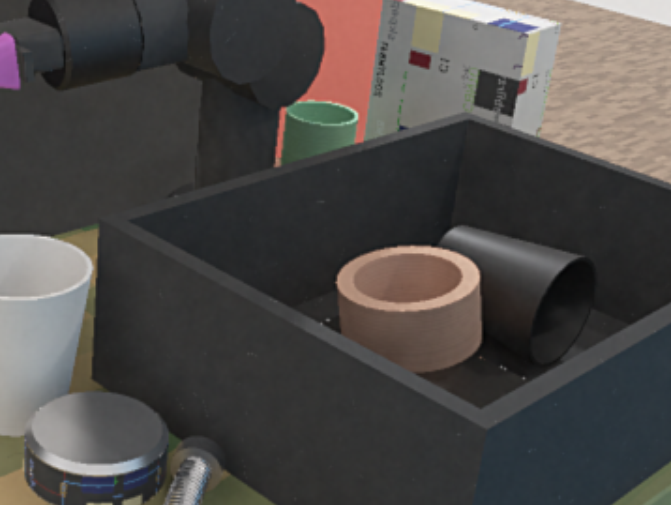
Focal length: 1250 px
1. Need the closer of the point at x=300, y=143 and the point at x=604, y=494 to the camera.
The point at x=604, y=494 is closer to the camera.
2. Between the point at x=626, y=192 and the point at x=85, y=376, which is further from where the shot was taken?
The point at x=626, y=192 is the farther one.
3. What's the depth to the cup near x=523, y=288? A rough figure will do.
Looks like 886 millimetres.
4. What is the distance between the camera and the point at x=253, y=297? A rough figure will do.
I'd estimate 716 millimetres.
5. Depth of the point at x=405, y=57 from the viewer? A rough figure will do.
It's about 1153 millimetres away.
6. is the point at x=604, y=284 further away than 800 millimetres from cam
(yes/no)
yes
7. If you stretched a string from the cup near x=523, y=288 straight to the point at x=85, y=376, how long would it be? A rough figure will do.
The distance is about 309 millimetres.
